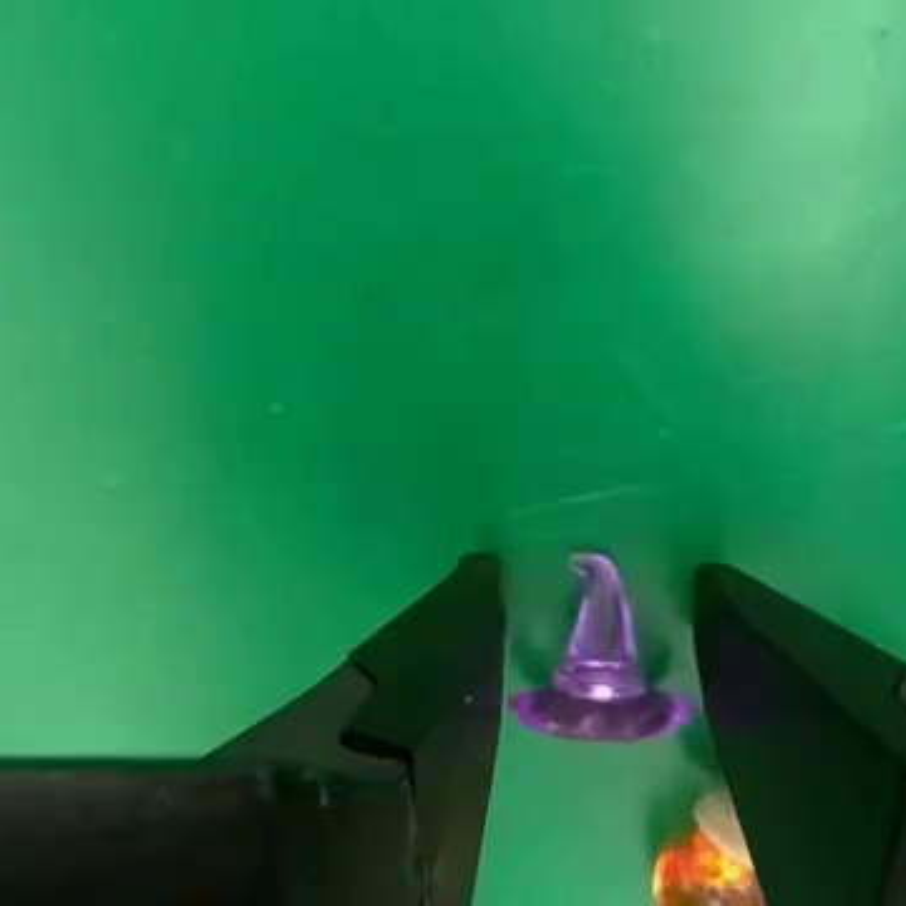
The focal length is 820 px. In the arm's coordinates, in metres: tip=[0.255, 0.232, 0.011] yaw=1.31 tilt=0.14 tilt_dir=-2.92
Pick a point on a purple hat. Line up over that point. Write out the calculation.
Purple hat: at (595, 660)
Going straight down, the gripper lands at: (600, 594)
Offset right in the picture: about 0.000 m
Offset up in the picture: about -0.006 m
Picture right, in the arm's axes = (cos(yaw), sin(yaw)) = (cos(1.31), sin(1.31)) = (0.258, 0.966)
Picture up, in the arm's axes = (-sin(yaw), cos(yaw)) = (-0.966, 0.258)
Move = offset right * picture right + offset up * picture up = 0.000 * (0.258, 0.966) + (-0.006) * (-0.966, 0.258) = (0.006, -0.002) m
New position = tip + move = (0.255, 0.232) + (0.006, -0.002) = (0.261, 0.230) m
Distance to move = sqrt(0.006^2 + (-0.002)^2) = 0.006 m
Lined up already (within 0.02 m)? 0.006 < 0.02, so yes
